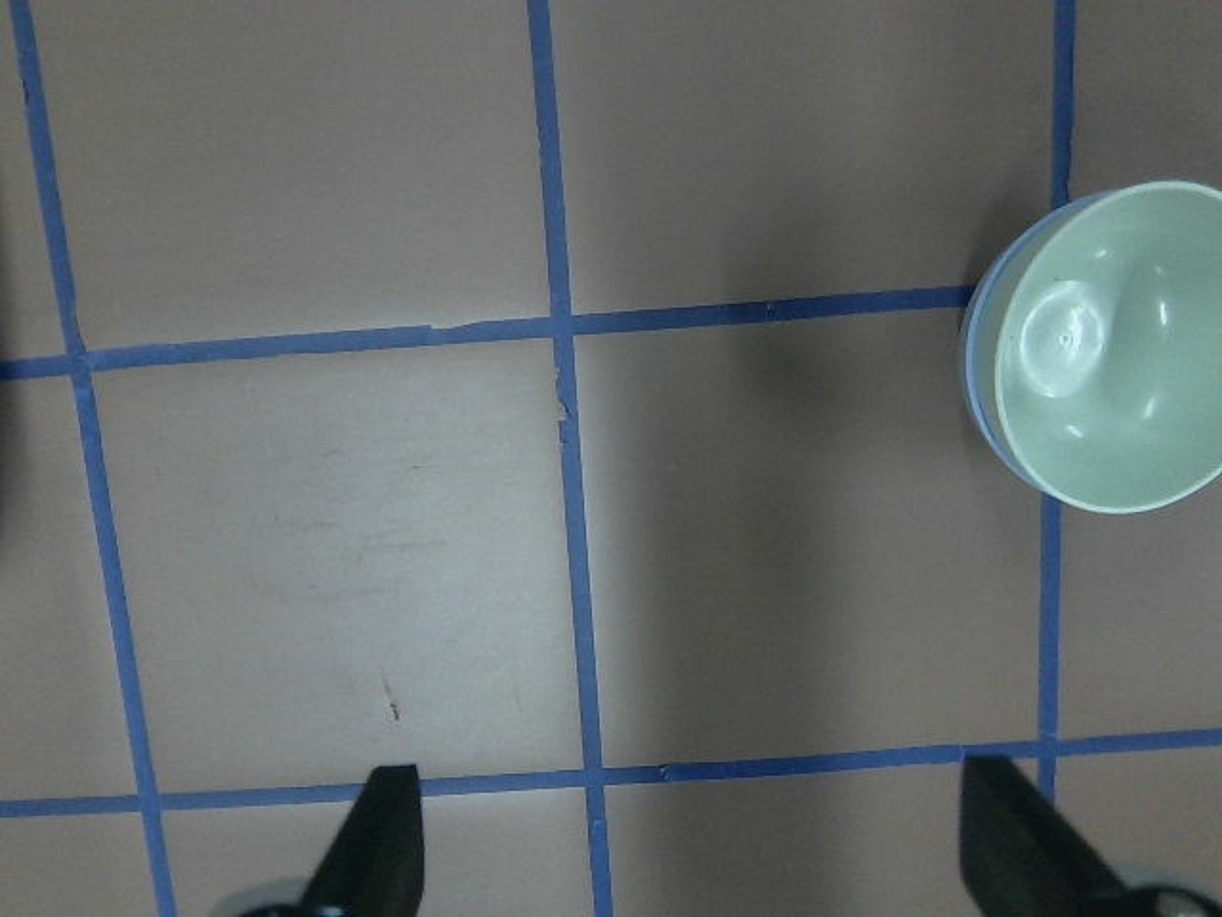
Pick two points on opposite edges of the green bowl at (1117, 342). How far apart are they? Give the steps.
Real size: about 13.0 cm
Opposite edges: (1091, 197), (1091, 511)
Size in pixels = 511 - 197 = 314 px
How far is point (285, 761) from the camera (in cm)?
47.5
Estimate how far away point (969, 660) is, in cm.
46.2
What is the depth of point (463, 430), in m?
0.443
